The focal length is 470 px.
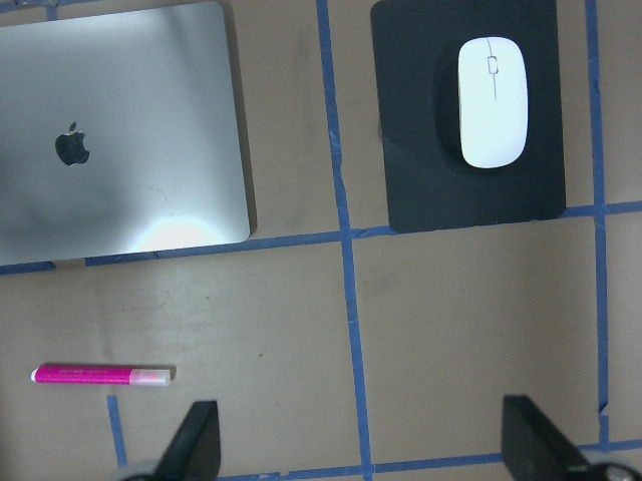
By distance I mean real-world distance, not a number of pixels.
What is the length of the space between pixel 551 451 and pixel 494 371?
0.371m

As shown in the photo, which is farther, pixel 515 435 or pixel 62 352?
pixel 62 352

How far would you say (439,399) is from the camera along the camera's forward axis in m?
0.461

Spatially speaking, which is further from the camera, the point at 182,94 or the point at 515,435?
the point at 182,94

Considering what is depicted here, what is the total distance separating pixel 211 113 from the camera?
42.0 centimetres

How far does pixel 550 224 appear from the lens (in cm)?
43.8

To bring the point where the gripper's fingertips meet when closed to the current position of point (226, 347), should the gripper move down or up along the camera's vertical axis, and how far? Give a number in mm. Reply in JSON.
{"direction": "down", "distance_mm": 47}

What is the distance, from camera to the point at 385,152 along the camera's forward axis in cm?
43.0

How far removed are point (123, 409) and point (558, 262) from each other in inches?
17.64

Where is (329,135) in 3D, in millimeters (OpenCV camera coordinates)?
(6, -96, 428)

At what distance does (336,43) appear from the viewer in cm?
41.8

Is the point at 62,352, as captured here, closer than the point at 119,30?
No

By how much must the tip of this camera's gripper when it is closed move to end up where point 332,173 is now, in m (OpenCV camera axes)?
(-0.003, -0.120, 0.273)

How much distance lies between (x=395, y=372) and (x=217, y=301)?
0.615ft

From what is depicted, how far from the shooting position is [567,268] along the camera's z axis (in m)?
0.443

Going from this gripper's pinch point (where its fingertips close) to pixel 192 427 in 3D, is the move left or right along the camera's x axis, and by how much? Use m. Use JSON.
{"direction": "left", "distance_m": 0.048}

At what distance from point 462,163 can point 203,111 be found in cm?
24.2

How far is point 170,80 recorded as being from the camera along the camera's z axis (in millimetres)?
417

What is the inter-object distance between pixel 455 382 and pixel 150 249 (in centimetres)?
32.1

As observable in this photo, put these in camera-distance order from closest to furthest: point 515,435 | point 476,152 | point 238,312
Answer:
point 515,435 → point 476,152 → point 238,312

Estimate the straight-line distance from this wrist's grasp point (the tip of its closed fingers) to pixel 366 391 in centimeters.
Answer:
31.6

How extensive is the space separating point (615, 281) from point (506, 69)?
227 mm

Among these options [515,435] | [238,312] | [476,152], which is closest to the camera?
[515,435]

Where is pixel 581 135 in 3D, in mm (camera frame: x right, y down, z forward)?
(237, -96, 427)

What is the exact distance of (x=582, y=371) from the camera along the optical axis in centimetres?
45.6

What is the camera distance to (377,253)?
1.452 feet

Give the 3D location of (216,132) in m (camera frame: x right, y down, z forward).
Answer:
(-0.097, -0.098, 0.422)
